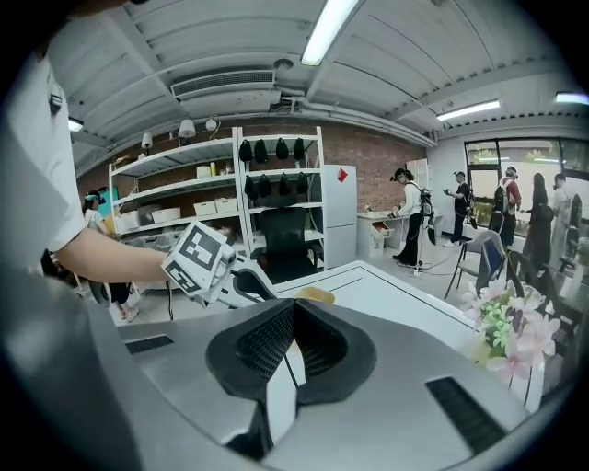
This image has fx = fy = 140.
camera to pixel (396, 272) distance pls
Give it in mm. 1899 mm
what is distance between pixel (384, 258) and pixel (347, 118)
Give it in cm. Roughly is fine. 270 cm
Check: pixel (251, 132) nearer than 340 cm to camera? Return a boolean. true
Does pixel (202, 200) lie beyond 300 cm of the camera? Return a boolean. false
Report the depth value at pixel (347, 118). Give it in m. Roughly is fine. 2.03 m
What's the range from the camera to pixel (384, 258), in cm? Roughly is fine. 237 cm
